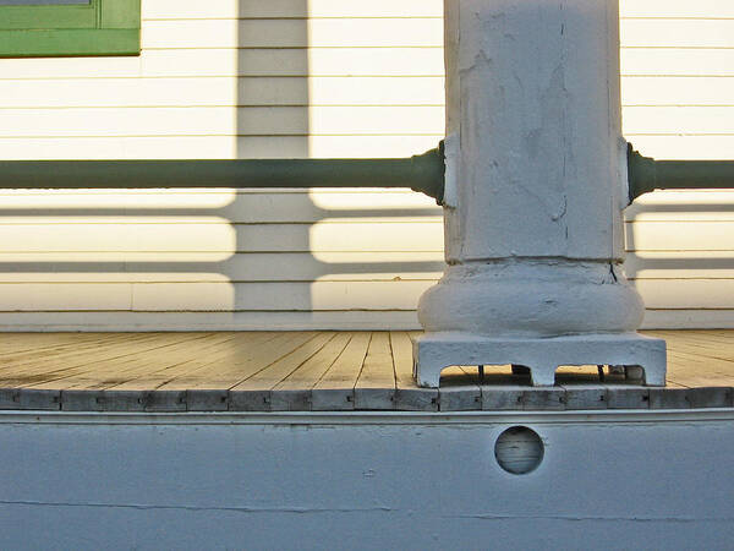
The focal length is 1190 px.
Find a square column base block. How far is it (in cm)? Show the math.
Location: (537, 355)
Opposite edges: (415, 353), (664, 355)
Apparent size = sqrt((664 - 415)^2 + (355 - 353)^2) = 249 px
True size: about 50.8 cm
Distance = focal length * true size / apparent size = 1190 * 50.8 / 249 = 242.8 cm
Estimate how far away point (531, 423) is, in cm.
230.3
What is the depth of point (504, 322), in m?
2.444
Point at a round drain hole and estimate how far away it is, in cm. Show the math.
Location: (519, 449)
Opposite edges: (494, 449), (542, 451)
Apparent size = sqrt((542 - 494)^2 + (451 - 449)^2) = 48 px
True size: about 9.3 cm
Distance = focal length * true size / apparent size = 1190 * 9.3 / 48 = 230.6 cm
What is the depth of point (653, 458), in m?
2.299
